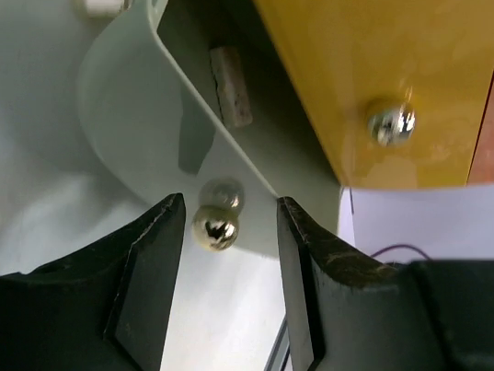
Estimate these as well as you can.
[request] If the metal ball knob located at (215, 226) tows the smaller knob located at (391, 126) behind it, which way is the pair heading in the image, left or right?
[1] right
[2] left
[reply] [2]
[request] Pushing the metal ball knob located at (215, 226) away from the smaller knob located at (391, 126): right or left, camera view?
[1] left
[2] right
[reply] [1]
